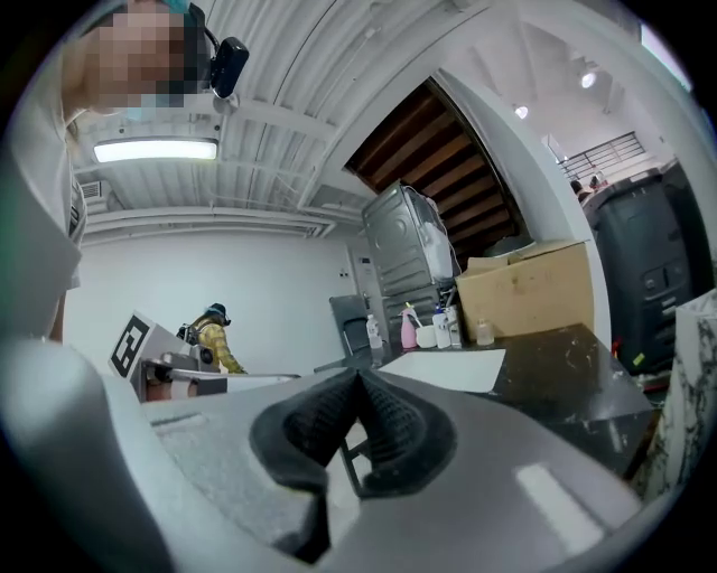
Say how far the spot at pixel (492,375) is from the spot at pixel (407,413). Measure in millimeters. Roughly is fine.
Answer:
about 457 mm
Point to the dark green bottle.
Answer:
not visible
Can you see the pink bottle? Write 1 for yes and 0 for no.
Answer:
1
